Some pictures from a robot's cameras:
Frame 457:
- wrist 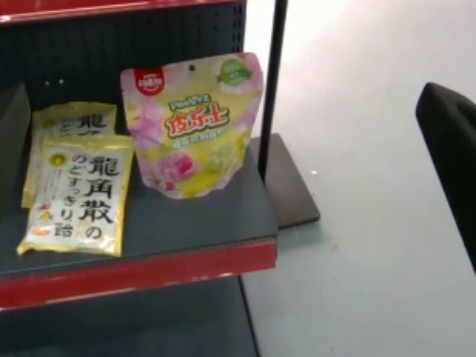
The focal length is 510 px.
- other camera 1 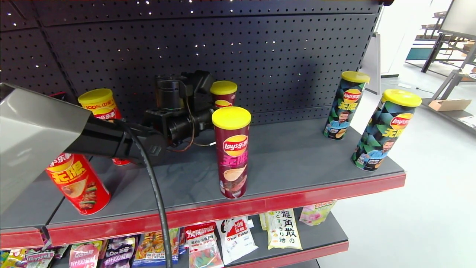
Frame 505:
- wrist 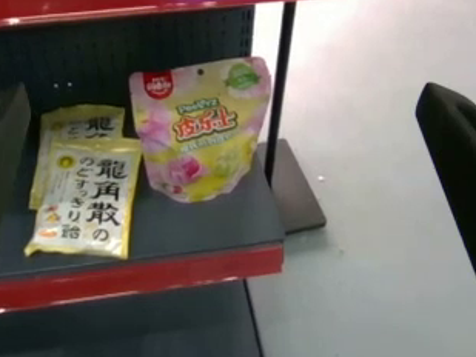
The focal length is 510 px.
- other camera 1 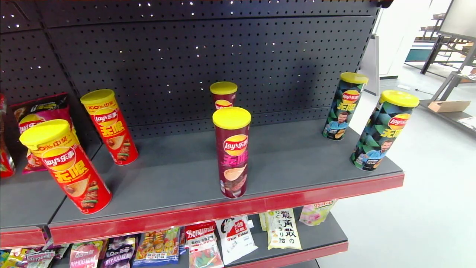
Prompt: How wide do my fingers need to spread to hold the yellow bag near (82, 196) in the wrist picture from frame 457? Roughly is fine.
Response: 12 centimeters

